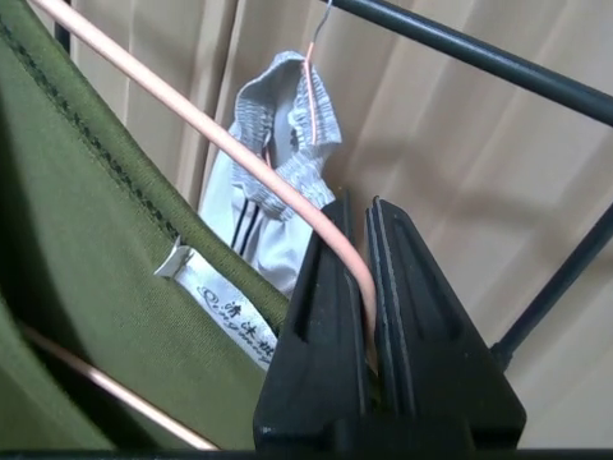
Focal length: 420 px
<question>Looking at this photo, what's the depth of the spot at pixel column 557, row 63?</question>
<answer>49.5cm.</answer>
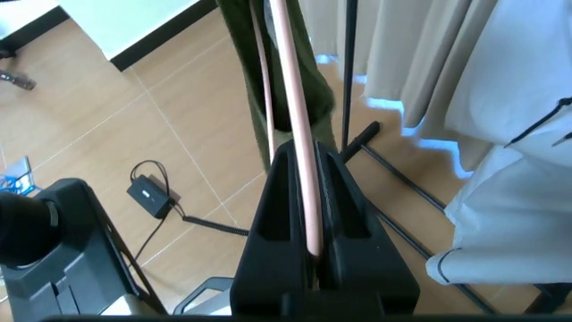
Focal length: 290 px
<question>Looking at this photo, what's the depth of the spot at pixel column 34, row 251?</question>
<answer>35.4cm.</answer>
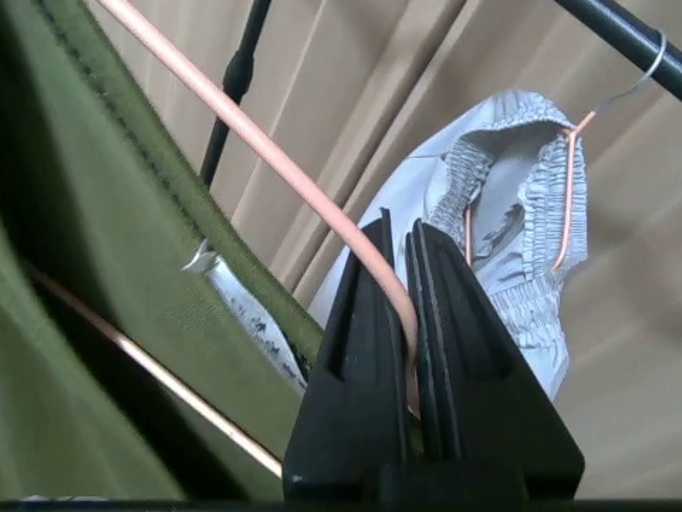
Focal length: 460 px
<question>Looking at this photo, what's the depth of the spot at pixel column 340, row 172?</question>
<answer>85.3cm.</answer>
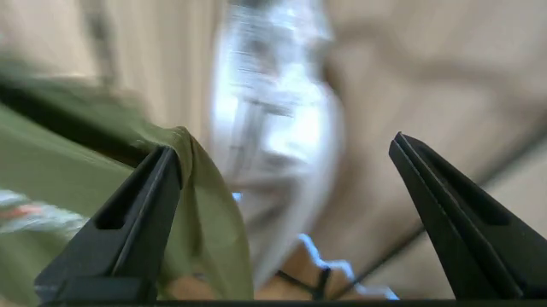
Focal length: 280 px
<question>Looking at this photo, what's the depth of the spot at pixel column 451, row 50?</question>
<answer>48.1cm.</answer>
